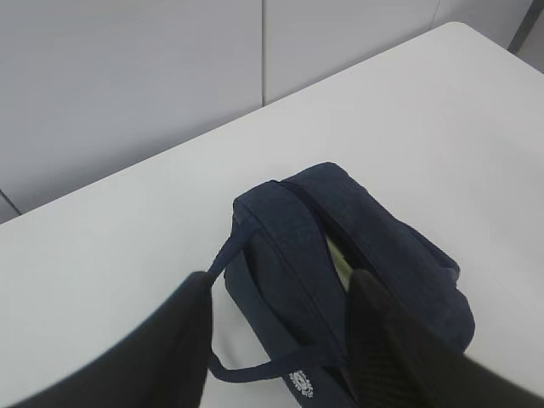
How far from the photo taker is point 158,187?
1.917 ft

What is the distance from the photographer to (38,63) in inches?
17.93

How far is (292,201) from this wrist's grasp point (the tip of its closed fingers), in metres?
0.239

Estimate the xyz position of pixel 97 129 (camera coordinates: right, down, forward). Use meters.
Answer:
(-0.232, -0.081, 0.560)

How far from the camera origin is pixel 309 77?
731mm

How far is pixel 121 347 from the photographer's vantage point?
0.081 metres

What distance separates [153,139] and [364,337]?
1.889 feet

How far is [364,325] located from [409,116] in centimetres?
63.4

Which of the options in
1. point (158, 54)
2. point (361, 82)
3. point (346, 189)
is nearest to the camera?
point (346, 189)

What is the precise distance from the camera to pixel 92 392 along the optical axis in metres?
0.065

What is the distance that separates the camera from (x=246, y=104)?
0.688m

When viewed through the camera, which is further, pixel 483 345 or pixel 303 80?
pixel 303 80

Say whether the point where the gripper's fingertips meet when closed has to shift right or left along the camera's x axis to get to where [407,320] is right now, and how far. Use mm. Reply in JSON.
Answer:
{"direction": "right", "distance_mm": 27}

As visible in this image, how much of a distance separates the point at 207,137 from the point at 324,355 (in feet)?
1.382

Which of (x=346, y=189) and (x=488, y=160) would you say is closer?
(x=346, y=189)

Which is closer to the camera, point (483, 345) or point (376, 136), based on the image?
point (483, 345)

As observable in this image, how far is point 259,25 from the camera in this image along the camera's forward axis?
23.15 inches

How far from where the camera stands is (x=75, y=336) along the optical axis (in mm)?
464

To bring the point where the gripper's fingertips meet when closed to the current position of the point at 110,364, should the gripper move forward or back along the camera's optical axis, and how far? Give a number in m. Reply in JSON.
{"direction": "back", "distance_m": 0.046}

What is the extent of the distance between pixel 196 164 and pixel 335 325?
37.7cm

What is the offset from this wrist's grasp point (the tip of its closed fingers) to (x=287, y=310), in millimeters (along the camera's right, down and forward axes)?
(11, 67, 222)

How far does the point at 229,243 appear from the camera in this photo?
34.8 cm

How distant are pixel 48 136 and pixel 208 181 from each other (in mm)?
208

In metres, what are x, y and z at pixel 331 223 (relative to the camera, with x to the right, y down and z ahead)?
(0.053, 0.030, 0.367)

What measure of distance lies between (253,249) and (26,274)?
31.7 cm

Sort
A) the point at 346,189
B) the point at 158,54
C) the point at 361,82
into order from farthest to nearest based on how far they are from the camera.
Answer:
the point at 361,82 → the point at 158,54 → the point at 346,189

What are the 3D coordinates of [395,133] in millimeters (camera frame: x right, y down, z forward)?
(195, -90, 660)
